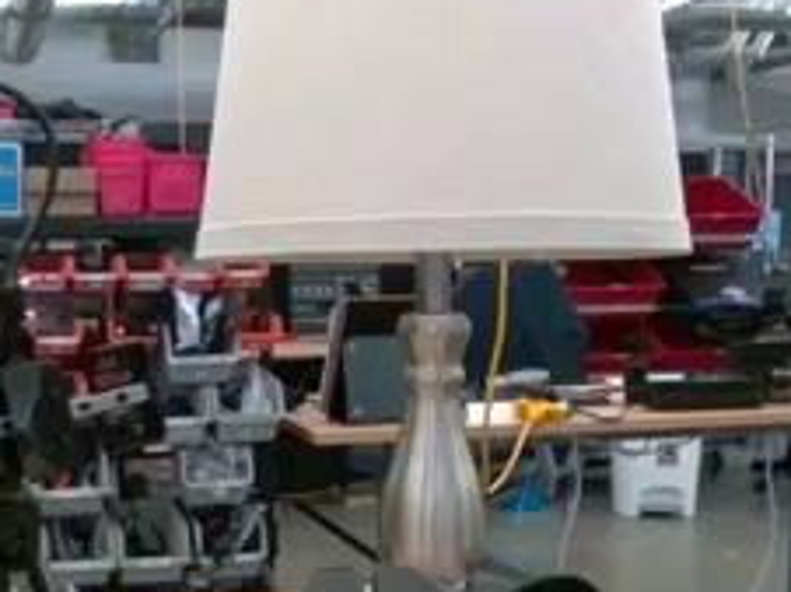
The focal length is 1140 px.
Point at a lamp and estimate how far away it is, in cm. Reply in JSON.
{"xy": [439, 127], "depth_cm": 49.4}
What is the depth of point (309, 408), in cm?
251.9
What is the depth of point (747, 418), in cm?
255.6
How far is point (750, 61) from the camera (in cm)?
535.0
